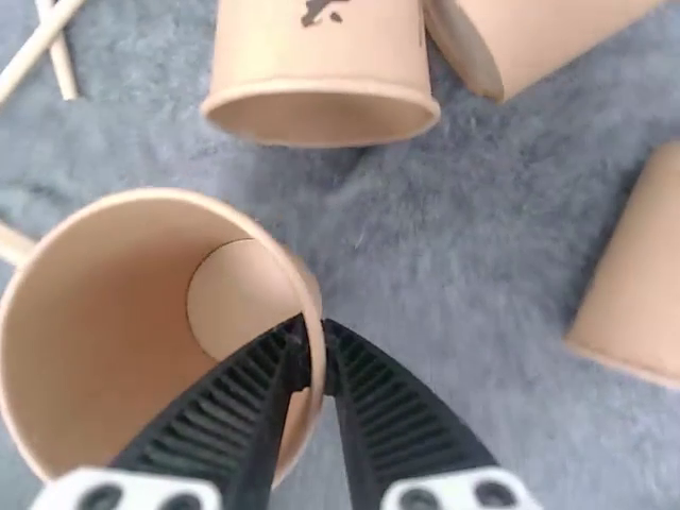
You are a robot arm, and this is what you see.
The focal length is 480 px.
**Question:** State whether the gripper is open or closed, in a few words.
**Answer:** Closed on a rim

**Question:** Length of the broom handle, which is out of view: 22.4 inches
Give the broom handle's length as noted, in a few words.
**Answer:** 22.4 inches

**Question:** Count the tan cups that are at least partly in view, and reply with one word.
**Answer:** Four

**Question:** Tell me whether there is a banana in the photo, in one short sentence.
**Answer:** No, there is no banana in the photo.

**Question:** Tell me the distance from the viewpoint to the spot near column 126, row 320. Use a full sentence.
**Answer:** The estimated depth of the spot near column 126, row 320 from the camera is 0.164 m.

